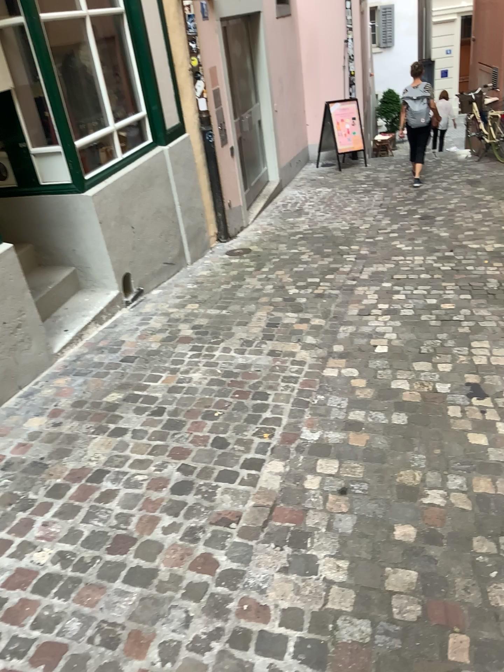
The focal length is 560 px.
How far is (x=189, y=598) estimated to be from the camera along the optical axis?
1.76m

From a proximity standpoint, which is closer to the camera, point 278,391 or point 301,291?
point 278,391

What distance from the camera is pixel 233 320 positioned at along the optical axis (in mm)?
3881

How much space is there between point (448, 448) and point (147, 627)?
1.39 m

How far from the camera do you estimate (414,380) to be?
2914 mm

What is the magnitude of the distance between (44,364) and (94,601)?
178 centimetres

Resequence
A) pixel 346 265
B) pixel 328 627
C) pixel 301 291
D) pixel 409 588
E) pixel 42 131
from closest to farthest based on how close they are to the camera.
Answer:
pixel 328 627 → pixel 409 588 → pixel 42 131 → pixel 301 291 → pixel 346 265

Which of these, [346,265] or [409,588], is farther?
[346,265]

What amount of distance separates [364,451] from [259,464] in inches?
17.9

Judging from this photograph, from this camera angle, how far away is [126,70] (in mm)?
4336

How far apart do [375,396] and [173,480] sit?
1111mm

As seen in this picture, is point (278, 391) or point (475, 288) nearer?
point (278, 391)

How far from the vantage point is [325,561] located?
186cm

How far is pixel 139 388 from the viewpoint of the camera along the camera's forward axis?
3055mm

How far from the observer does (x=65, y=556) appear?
1952 mm

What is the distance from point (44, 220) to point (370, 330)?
7.86 feet

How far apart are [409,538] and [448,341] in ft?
5.35

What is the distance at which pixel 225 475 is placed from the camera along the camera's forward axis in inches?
91.7

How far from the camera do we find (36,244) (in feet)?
12.9

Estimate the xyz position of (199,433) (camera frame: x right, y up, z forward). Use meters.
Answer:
(-0.24, -0.49, 2.62)

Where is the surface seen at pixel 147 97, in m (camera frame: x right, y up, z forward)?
(-0.85, 1.90, 4.58)

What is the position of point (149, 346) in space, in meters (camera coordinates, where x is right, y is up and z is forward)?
(-0.64, -0.11, 3.55)

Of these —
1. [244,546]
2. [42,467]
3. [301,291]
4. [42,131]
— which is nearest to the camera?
[244,546]
